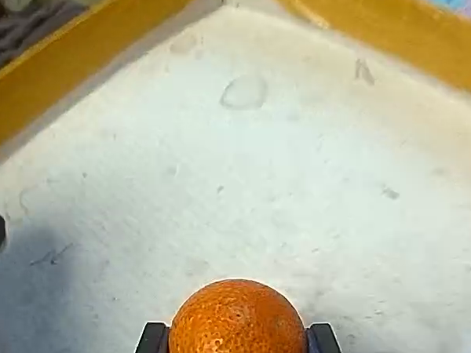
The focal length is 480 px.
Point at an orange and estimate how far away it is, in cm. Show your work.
Pixel: (238, 338)
Edge pixels: (169, 351), (305, 351)
Apparent size = 305 - 169 = 136 px
Real size: about 3.1 cm
Depth = focal length * real size / apparent size = 480 * 3.1 / 136 = 10.9 cm
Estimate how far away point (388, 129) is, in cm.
19.9
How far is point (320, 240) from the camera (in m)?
0.174
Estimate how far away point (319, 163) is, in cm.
19.4
